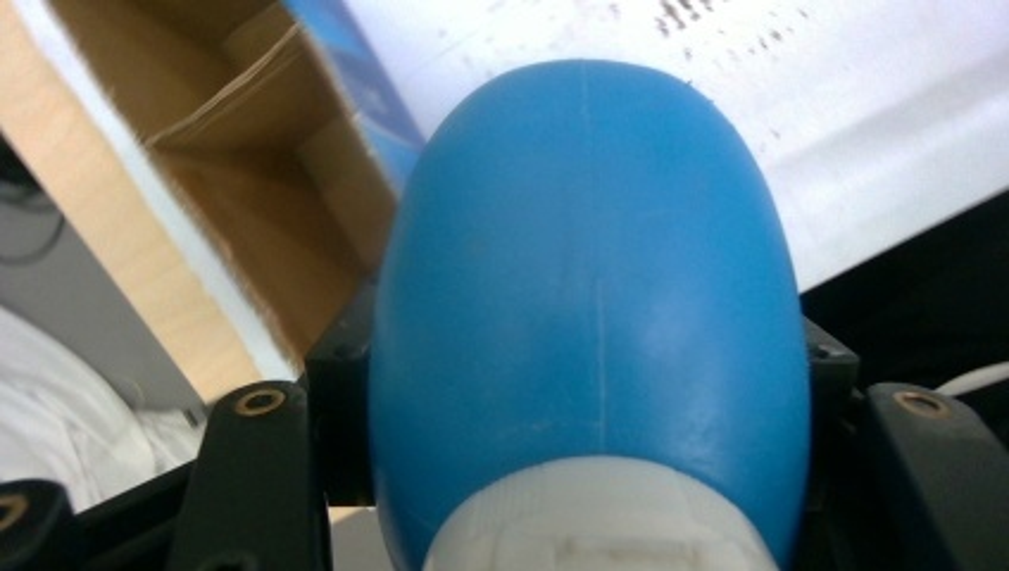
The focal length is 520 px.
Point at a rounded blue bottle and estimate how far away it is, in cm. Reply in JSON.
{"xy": [591, 319], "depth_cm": 6.4}
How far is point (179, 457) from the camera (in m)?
1.17
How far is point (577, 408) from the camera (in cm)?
6.1
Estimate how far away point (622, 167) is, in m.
0.07
